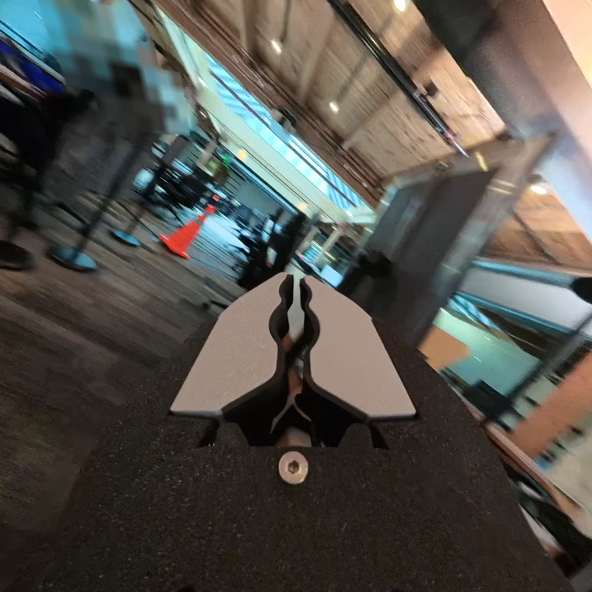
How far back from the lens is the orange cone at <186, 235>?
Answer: 288 centimeters
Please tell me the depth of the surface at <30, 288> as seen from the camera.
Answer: 116 centimeters
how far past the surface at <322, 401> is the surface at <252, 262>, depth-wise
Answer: 196 centimeters
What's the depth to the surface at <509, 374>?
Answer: 393 centimeters
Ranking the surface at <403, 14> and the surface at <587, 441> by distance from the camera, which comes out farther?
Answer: the surface at <403, 14>
